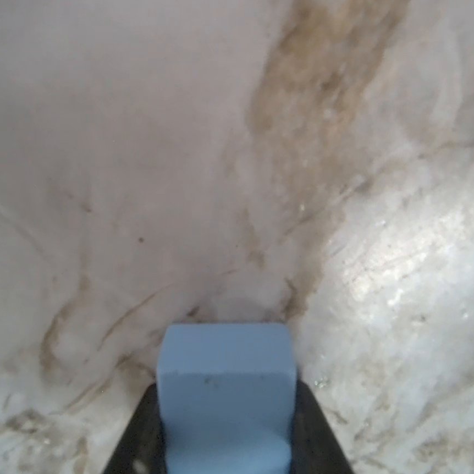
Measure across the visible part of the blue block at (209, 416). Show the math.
Physical size ≈ 2.7 cm
Edge pixels: (161, 416), (292, 416)
Apparent size = 292 − 161 = 131 px
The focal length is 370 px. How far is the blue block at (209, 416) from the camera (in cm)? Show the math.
Distance = focal length × physical size ÷ apparent size = 370 × 2.7 ÷ 131 = 7.6 cm
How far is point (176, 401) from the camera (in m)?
0.08
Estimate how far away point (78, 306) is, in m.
0.09
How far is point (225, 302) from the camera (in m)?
0.09
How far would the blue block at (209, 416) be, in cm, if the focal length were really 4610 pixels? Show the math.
Distance = focal length × physical size ÷ apparent size = 4610 × 2.7 ÷ 131 = 95.0 cm
